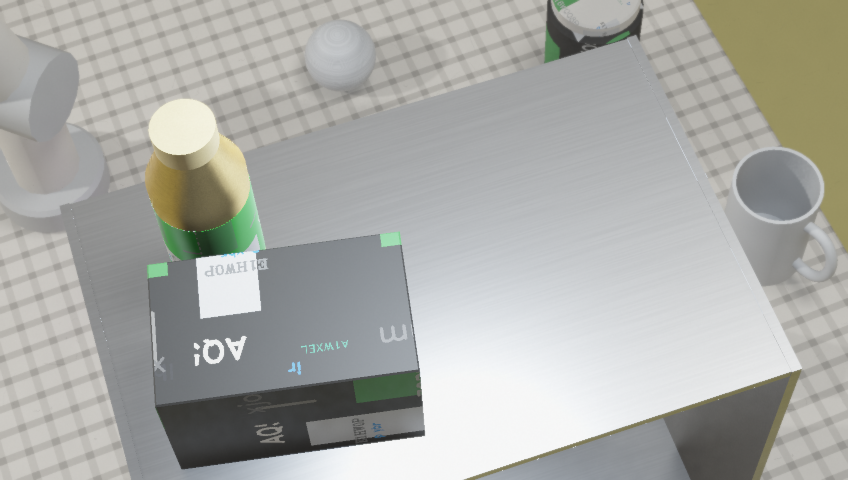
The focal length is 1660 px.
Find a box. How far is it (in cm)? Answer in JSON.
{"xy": [285, 350], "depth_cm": 74.9}
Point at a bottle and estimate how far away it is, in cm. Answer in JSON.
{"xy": [199, 185], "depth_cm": 75.7}
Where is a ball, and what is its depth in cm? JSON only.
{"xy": [340, 55], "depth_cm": 152.1}
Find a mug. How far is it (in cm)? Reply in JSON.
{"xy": [778, 198], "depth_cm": 146.1}
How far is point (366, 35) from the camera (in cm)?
154.0
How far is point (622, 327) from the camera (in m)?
0.832
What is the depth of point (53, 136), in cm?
140.1
